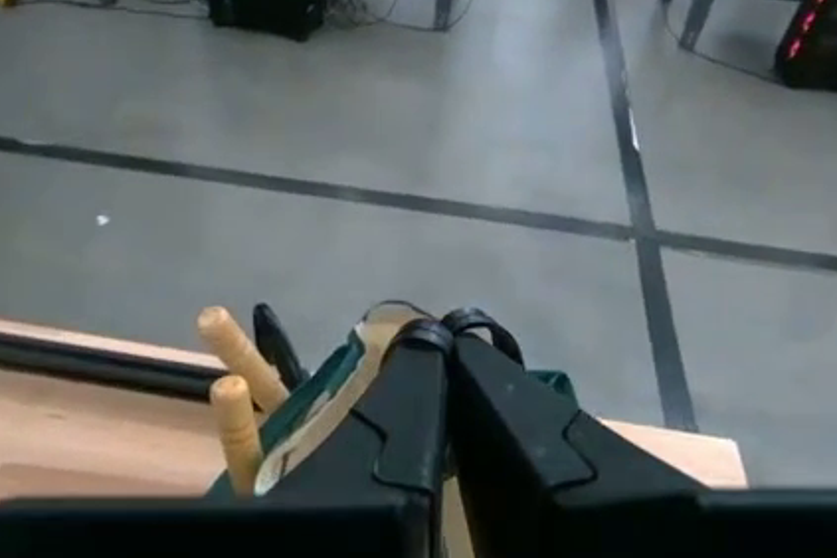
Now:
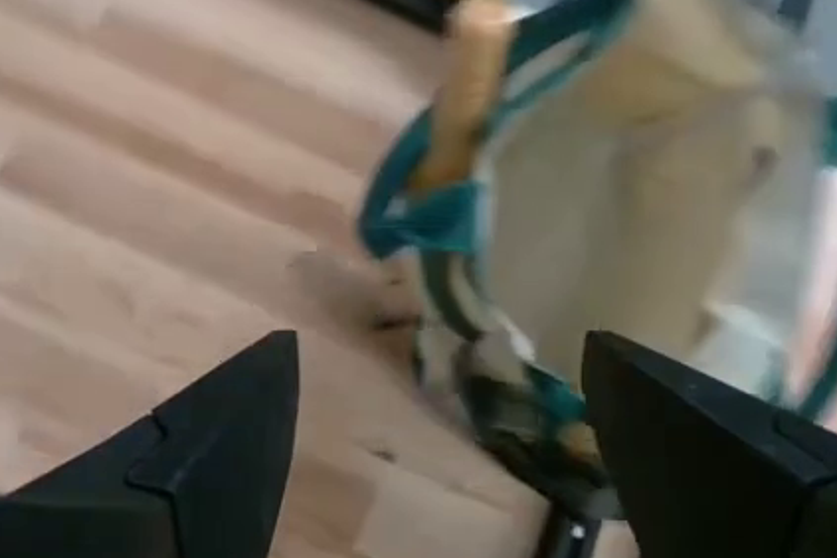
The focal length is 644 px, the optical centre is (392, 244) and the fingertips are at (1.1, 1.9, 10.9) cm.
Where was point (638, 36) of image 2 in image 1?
[363, 366]
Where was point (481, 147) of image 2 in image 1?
[251, 477]
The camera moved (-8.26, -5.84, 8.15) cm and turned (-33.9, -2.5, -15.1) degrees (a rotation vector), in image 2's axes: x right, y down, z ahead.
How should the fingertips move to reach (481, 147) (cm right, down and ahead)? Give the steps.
In image 1: (251, 477)
Lens distortion: small
With the camera's turn undone = (251, 477) rotated by (33.9, 2.5, 15.1) degrees = (279, 47)
Shift in x = 279 - 481 = -202 px
Pixels from centre = 279 - 392 = -113 px
Depth = (focal length * move right - pixels from centre * move ahead) / shift = (644 * (-8.26) - (-113) * 8.15) / (-202) = (-5319.44 - (-920.95)) / (-202) = -4398.49 / (-202) = 21.8 cm
Right of the camera = (x - centre x) * depth / focal length = (481 - 392) * 21.8 / 644 = 3.0 cm
Down from the camera = (y - centre y) * depth / focal length = (147 - 244) * 21.8 / 644 = -3.3 cm
From the fingertips = (right, down, depth) - fingertips = (3.0, -3.3, 21.8) - (1.1, 1.9, 10.9) = (1.9, -5.2, 10.9) cm
If I closed now, would that point be between the fingertips? no
